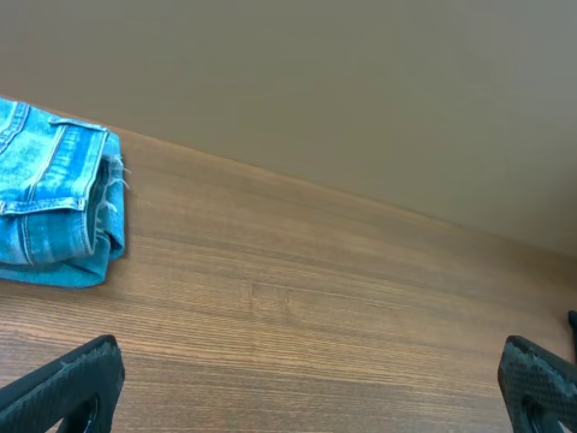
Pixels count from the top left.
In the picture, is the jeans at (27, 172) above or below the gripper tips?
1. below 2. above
2

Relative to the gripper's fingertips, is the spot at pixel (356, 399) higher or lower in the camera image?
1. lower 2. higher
1

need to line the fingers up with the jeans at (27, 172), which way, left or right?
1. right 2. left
2

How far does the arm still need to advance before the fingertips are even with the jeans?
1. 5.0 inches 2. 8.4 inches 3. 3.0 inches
2

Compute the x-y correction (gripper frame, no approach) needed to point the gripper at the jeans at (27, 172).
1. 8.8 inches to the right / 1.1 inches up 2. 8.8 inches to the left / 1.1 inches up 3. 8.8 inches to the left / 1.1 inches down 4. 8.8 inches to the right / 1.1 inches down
3

